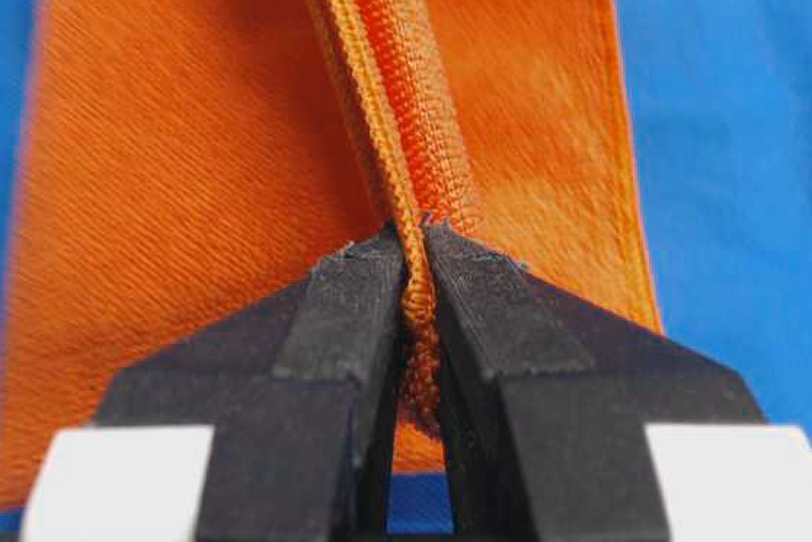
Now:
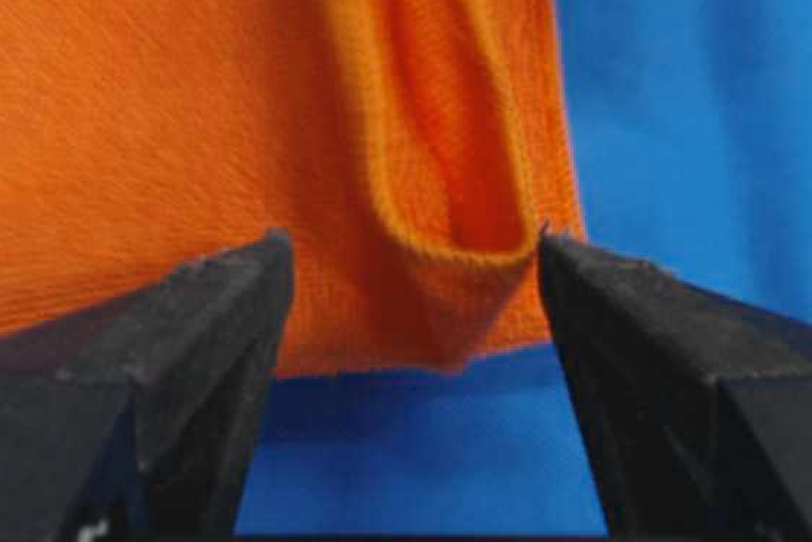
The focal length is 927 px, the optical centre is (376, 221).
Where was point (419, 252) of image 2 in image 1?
hidden
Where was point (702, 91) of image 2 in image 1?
[789, 187]
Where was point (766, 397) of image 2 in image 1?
on the gripper
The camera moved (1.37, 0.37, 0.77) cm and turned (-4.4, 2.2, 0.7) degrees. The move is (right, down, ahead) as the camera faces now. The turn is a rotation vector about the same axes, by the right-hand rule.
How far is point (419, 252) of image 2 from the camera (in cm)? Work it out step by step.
Match in image 1: hidden, so can't triangulate
Estimated depth ≈ 17.9 cm
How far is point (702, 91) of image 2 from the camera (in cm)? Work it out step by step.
Match in image 1: (789, 187)
Lens distortion: small
With the camera's turn undone = (789, 187) rotated by (4.4, -2.2, -0.7) degrees = (748, 112)
Parallax in x = 748 − 702 = 46 px
Pixels from centre = 748 − 376 = 372 px
Depth = (focal length × move right − pixels from centre × move ahead) / parallax = (927 × 1.37 − 372 × 0.77) / 46 = (1269.99 − 286.44) / 46 = 983.55 / 46 = 21.4 cm
